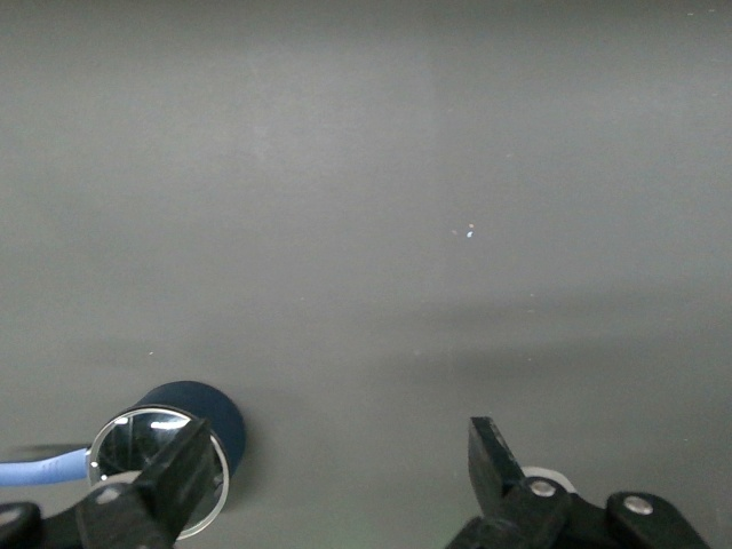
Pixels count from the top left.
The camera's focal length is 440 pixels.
Question: How far into the scene is pixel [531, 351], counting from the camera?
Answer: 0.575 m

Question: How far into the scene is pixel [569, 495], counting from the camera?
Answer: 0.101 m

Question: How far into the scene is pixel [317, 246], counting from the camera?
Answer: 0.558 m

